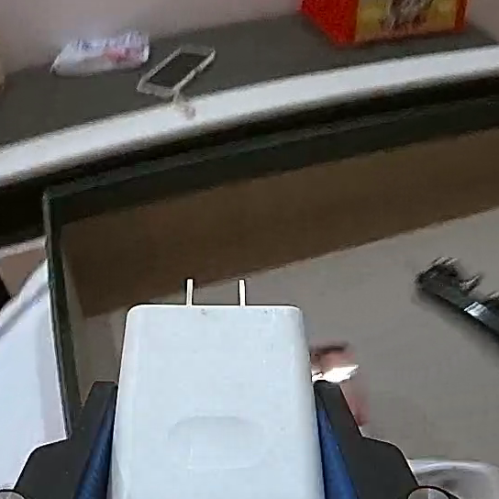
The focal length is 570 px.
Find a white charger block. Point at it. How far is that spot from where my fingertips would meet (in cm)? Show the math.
Where the fingertips would meet: at (208, 399), depth ~ 13.1 cm
White charger block: at (215, 444), depth ~ 9.7 cm
Forward = object depth - fingertip depth = 9.7 - 13.1 = -3.4 cm
Right of the fingertips ~ 0.1 cm
Down from the fingertips ~ 0.0 cm
Straight-line distance = sqrt(forward**2 + right**2 + down**2) = sqrt((-3.4)**2 + 0.1**2 + 0.0**2) = 3.4 cm
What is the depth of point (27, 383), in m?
0.232
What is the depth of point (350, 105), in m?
0.962
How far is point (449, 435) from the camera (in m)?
0.198
